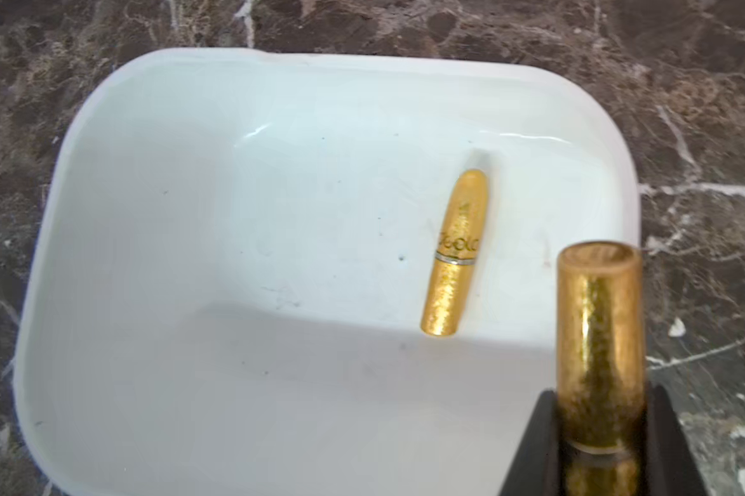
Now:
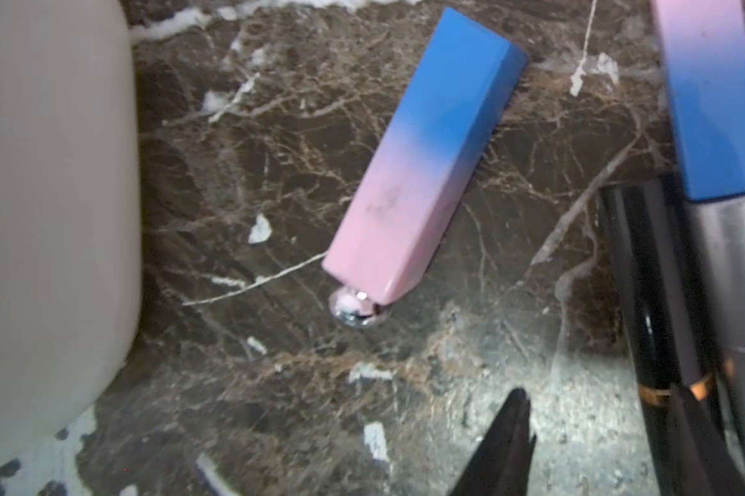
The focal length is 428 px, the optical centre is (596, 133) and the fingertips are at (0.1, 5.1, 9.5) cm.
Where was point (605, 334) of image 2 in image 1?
out of view
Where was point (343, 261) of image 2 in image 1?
out of view
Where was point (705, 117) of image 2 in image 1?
out of view
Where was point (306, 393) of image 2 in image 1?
[701, 442]
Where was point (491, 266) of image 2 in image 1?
out of view
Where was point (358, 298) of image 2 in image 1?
out of view
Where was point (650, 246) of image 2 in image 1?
out of view
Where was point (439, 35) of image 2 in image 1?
out of view
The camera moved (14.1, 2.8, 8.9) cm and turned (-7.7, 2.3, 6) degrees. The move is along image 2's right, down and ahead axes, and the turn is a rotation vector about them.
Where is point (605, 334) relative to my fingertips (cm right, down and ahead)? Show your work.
Match in image 1: out of view, so can't triangulate
Depth ≈ 12.1 cm
Right of the camera ≈ 0.3 cm
Down from the camera ≈ 5.3 cm
From the fingertips = (right, down, depth) - fingertips = (0.3, 5.3, 12.1) - (0.1, 5.1, 9.5) = (0.2, 0.2, 2.6) cm
Between the fingers? no
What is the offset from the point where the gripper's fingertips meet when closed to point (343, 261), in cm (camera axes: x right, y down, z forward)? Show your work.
Match in image 1: out of view, so can't triangulate
Depth ≈ 10.6 cm
Right of the camera ≈ -6.3 cm
Down from the camera ≈ 3.0 cm
From the fingertips = (right, down, depth) - fingertips = (-6.3, 3.0, 10.6) - (0.1, 5.1, 9.5) = (-6.4, -2.1, 1.1) cm
Between the fingers? no
